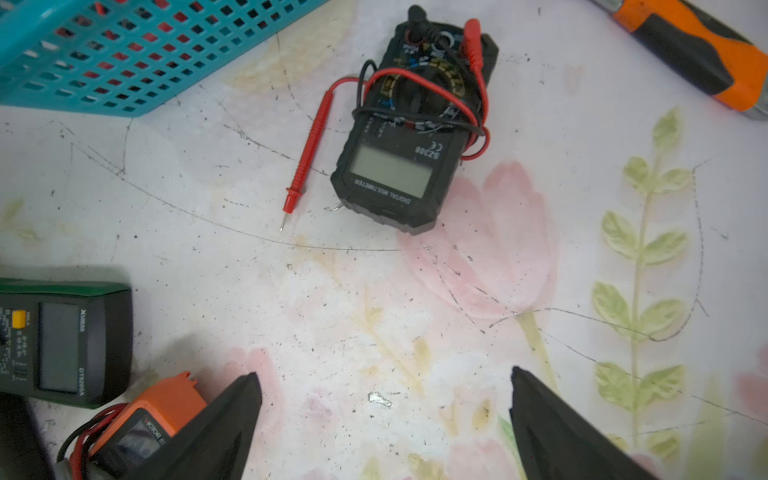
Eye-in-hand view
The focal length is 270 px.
Q1. If detections are sorted by top-left-origin y in ascending order, which comes first, the orange multimeter near (169, 404) or the green multimeter near (65, 322)?
(A) the green multimeter
(B) the orange multimeter
A1. (A)

Q2. Is the orange multimeter near (169, 404) neither left of the centre nor in the exact middle of the photo?
(A) no
(B) yes
A2. (A)

Q3. Reading the photo left to right like a line of English text, do you come to the green multimeter near (65, 322) after or before the photo's centre?
(A) before
(B) after
A3. (A)

